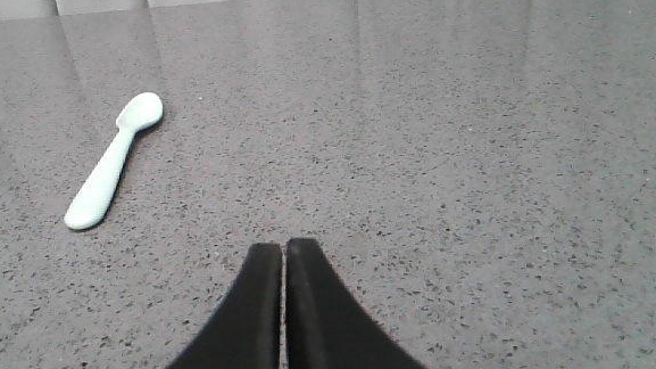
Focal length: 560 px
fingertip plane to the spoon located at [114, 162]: 22.8 centimetres
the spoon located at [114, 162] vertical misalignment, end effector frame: down by 7.5 centimetres
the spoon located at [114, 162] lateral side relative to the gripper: left
